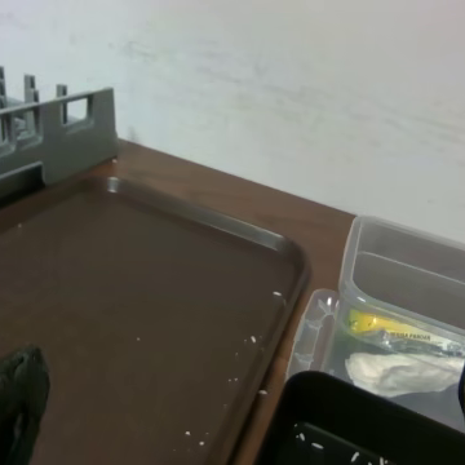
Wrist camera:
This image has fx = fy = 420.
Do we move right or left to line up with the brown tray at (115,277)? left
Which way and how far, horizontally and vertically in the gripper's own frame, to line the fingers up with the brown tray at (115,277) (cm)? left by 12.2; down by 12.5
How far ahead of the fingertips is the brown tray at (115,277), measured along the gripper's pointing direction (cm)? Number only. 25.6
